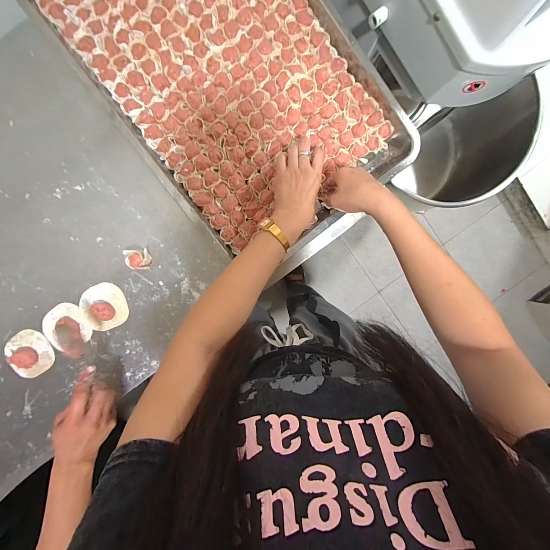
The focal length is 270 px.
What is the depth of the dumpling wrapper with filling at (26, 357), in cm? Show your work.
Edges: (14, 334), (44, 373)
Real span ≈ 8.8 cm
Apparent span = sqrt((44 - 14)^2 + (373 - 334)^2) = 49 px
Depth = focal length * real span / apparent span = 270 * 8.8 / 49 = 48.5 cm
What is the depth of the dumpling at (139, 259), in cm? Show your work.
Edges: (124, 259), (152, 259)
Real span ≈ 4.9 cm
Apparent span = 152 - 124 = 28 px
Depth = focal length * real span / apparent span = 270 * 4.9 / 28 = 47.2 cm
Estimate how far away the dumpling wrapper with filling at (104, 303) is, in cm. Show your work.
Edges: (93, 285), (117, 327)
Real span ≈ 8.6 cm
Apparent span = sqrt((117 - 93)^2 + (327 - 285)^2) = 48 px
Depth = focal length * real span / apparent span = 270 * 8.6 / 48 = 48.4 cm
